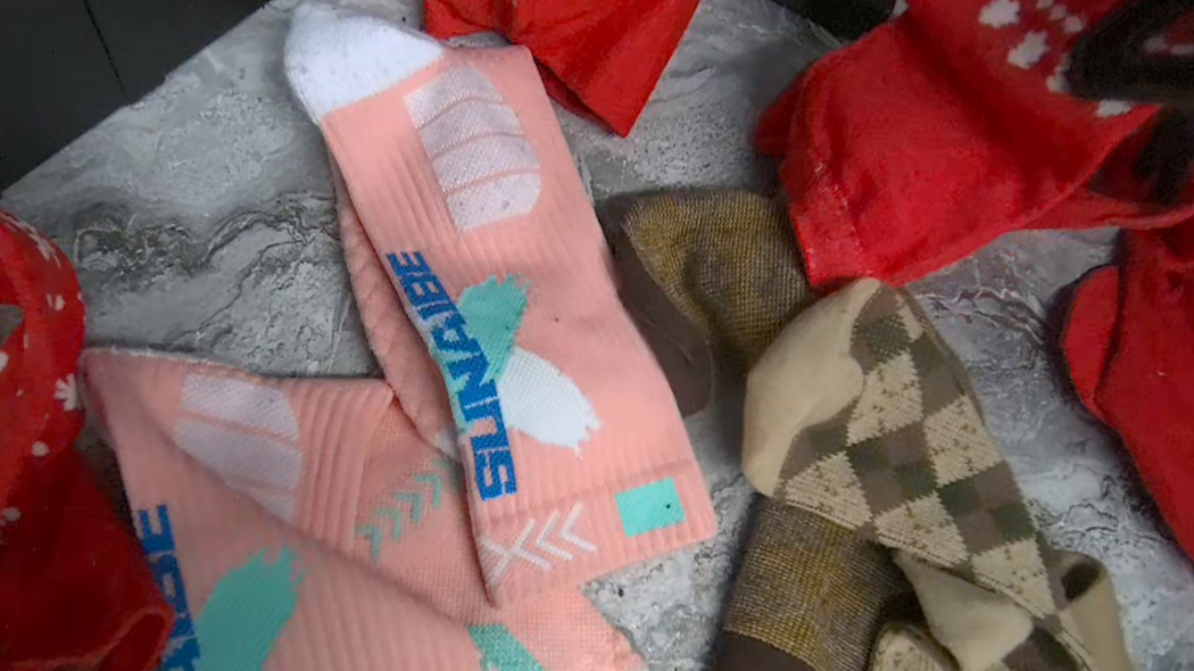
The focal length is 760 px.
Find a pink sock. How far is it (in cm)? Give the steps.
Location: (516, 358)
Endpoints: (376, 20), (605, 573)
Size in pixels = sqrt((605 - 376)**2 + (573 - 20)**2) = 599 px
True size ~ 19.1 cm
Distance = focal length * true size / size in pixels = 760 * 19.1 / 599 = 24.2 cm
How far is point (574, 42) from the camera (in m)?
0.296
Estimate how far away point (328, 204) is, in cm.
28.6
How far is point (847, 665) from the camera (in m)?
0.249
